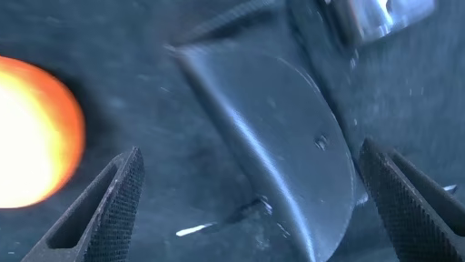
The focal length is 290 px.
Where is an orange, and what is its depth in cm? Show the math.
Pixel: (14, 119)
Endpoints: (13, 59), (13, 206)
Apparent size = 206 - 59 = 147 px
Actual size ≈ 7.0 cm
Depth = focal length * actual size / apparent size = 290 * 7.0 / 147 = 13.8 cm
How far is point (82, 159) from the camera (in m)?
0.19
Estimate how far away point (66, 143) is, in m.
0.14
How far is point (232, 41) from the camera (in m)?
0.14
